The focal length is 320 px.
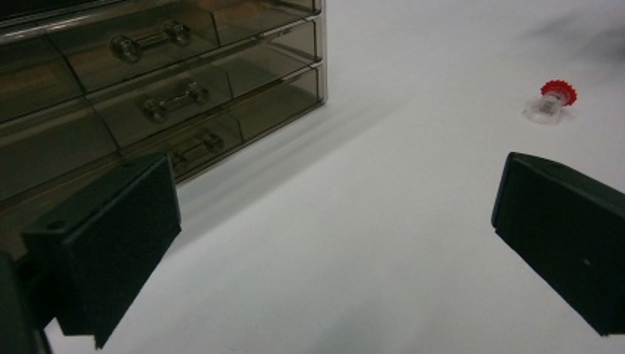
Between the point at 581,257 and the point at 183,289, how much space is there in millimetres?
150

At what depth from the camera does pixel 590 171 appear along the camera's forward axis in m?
0.194

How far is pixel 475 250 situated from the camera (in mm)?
159

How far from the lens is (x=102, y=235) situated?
60 millimetres

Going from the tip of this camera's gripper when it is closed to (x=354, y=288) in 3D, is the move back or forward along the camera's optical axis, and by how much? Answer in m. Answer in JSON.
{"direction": "forward", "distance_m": 0.040}

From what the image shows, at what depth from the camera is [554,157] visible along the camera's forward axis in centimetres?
20.7

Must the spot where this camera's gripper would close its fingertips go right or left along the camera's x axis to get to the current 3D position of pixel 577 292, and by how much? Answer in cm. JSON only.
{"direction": "right", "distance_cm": 5.2}

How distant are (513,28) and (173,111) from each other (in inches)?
15.60

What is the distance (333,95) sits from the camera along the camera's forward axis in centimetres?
28.0

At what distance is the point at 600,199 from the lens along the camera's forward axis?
2.50 inches

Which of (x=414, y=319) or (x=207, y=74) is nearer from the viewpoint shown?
(x=414, y=319)

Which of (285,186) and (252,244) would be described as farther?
(285,186)

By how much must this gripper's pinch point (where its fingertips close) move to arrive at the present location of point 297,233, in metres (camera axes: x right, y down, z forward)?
(-0.013, 0.035, 0.065)

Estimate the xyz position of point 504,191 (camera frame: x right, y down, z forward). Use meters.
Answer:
(0.051, 0.004, 0.084)

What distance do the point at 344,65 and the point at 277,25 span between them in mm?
134

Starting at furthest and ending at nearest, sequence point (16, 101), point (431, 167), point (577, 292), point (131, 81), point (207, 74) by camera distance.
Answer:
1. point (431, 167)
2. point (207, 74)
3. point (131, 81)
4. point (16, 101)
5. point (577, 292)

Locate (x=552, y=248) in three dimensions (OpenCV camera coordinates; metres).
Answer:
(0.055, 0.016, 0.073)

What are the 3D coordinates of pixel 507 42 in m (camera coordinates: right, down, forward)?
(0.213, -0.147, 0.346)

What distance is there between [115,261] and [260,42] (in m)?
0.167

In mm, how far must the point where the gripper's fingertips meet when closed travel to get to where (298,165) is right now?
107

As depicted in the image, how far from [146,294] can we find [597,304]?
6.47 inches

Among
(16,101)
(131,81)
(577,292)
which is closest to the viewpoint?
(577,292)

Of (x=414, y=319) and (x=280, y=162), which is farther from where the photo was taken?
(x=280, y=162)

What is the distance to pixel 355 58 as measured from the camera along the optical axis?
0.334 m

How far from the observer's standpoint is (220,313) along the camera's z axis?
14.2cm

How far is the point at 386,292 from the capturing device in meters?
0.145

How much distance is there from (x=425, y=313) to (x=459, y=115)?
16.6cm
